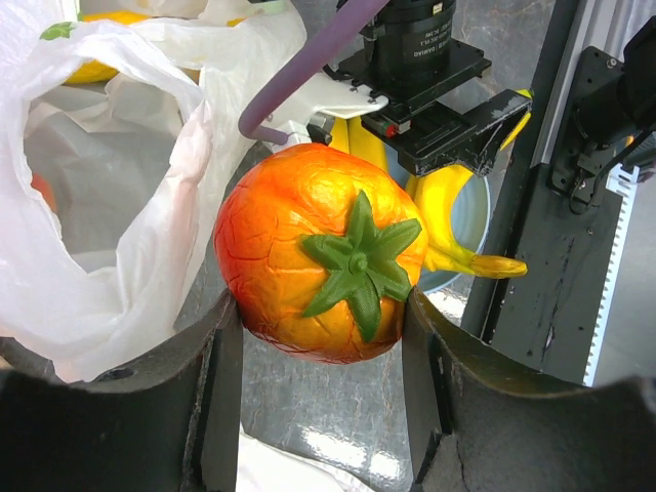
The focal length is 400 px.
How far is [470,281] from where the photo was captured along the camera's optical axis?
0.416 m

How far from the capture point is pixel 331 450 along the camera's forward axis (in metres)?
0.363

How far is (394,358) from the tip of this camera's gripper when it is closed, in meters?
0.262

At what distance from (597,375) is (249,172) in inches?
18.10

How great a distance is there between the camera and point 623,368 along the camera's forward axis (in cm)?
43.7

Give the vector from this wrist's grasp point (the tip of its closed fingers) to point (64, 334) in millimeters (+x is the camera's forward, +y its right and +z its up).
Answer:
(33, -122, -21)

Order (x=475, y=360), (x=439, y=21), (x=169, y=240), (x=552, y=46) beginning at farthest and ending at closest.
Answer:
(x=552, y=46) → (x=439, y=21) → (x=169, y=240) → (x=475, y=360)

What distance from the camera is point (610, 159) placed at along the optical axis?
0.465 m

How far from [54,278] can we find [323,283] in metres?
0.135

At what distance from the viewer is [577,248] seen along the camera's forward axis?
0.447 meters

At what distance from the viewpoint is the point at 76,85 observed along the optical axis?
1.150ft

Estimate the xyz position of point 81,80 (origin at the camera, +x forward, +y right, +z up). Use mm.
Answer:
(344, -218, 144)

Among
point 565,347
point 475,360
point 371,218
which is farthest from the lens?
point 565,347

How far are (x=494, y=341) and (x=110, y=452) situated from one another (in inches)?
16.31

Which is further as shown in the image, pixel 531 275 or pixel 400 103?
pixel 531 275

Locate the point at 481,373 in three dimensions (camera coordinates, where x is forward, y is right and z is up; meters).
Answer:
(0.075, 0.028, -0.024)

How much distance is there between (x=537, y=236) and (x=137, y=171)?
415 mm

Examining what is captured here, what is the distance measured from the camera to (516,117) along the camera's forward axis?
0.912 feet

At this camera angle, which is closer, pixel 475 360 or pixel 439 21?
pixel 475 360

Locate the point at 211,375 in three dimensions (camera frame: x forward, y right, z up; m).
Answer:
(0.088, -0.027, -0.028)

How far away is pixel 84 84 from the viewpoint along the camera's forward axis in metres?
0.353

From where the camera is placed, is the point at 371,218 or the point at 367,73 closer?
the point at 371,218

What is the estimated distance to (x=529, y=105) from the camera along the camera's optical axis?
26.9 cm

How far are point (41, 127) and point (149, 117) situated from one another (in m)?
0.103

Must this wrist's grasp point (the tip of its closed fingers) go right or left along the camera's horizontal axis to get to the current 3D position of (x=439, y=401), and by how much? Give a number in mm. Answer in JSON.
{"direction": "right", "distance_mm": 26}

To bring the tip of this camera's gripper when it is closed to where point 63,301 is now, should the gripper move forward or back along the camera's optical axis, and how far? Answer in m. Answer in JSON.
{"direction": "forward", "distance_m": 0.032}

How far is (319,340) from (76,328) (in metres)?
0.129
